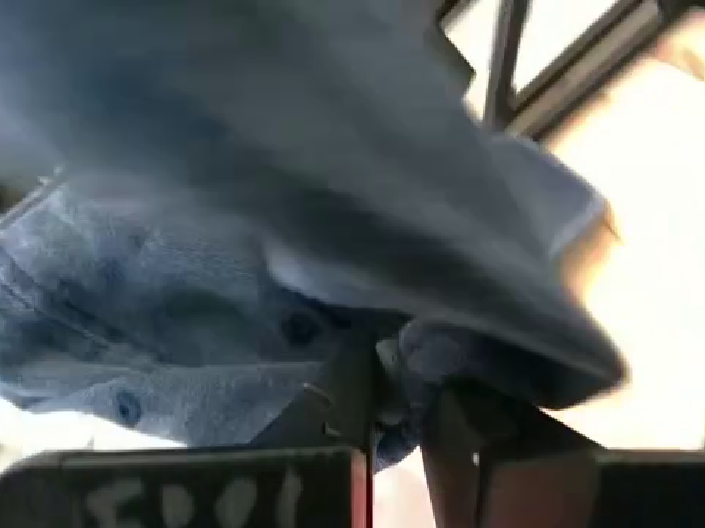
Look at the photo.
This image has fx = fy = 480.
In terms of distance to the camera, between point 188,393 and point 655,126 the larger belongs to point 655,126.
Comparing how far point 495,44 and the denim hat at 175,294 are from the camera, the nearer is the denim hat at 175,294.
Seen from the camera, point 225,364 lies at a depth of 0.129 metres.
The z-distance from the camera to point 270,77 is 0.103 metres.
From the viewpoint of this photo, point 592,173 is 0.415 metres away.
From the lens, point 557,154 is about 0.453 metres away.
